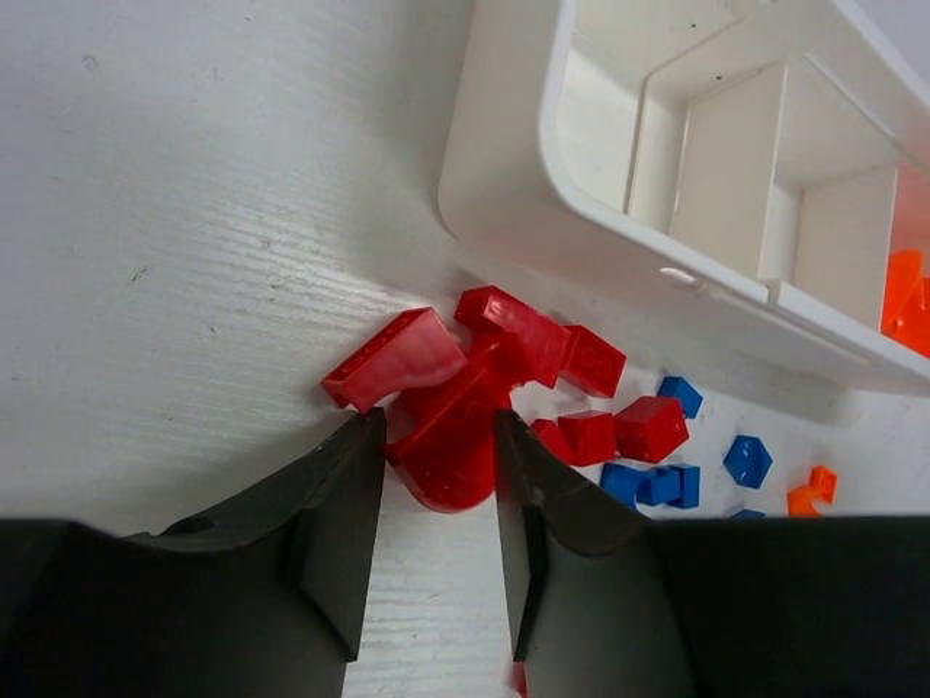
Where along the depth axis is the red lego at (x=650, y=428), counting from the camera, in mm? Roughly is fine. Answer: 191mm.
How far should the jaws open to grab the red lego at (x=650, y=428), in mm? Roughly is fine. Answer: 24mm.
